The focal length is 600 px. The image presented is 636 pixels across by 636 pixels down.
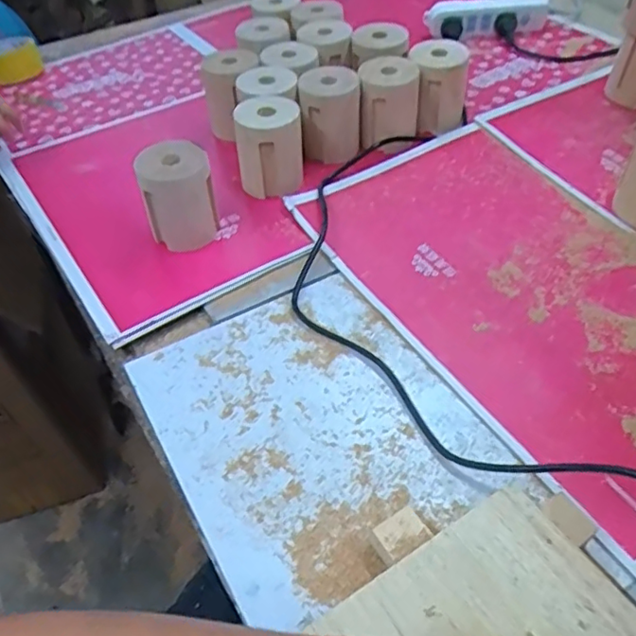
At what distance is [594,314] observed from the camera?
2.056ft

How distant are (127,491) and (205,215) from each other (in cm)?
82.3

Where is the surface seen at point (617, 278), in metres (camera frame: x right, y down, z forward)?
(0.326, -0.043, 0.657)

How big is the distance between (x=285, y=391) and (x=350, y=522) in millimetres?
142

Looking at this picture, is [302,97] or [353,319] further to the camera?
[302,97]

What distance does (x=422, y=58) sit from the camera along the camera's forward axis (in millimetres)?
796

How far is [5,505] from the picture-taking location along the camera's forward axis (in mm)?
1251

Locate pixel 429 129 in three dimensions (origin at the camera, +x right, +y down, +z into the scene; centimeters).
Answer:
(15.3, -26.0, 83.2)

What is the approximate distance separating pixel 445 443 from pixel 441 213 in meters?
0.319

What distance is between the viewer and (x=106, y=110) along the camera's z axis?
93.4 cm

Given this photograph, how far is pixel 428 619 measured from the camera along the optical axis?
0.402 m

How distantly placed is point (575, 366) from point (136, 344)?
0.438 metres

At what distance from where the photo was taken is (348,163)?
79.2 centimetres

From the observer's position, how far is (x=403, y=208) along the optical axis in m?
0.748

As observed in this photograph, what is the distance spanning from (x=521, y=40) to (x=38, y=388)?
1030 mm

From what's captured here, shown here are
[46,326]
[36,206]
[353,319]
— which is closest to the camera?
[353,319]

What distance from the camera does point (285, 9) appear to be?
0.916 metres

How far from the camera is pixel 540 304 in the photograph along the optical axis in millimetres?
638

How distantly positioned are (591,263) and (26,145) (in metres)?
0.758

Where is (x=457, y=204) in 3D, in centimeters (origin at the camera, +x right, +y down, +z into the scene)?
(17.2, -14.0, 74.5)

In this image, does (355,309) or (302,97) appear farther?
(302,97)

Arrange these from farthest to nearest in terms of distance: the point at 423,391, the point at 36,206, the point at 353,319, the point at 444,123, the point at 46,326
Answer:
the point at 46,326 → the point at 444,123 → the point at 36,206 → the point at 353,319 → the point at 423,391
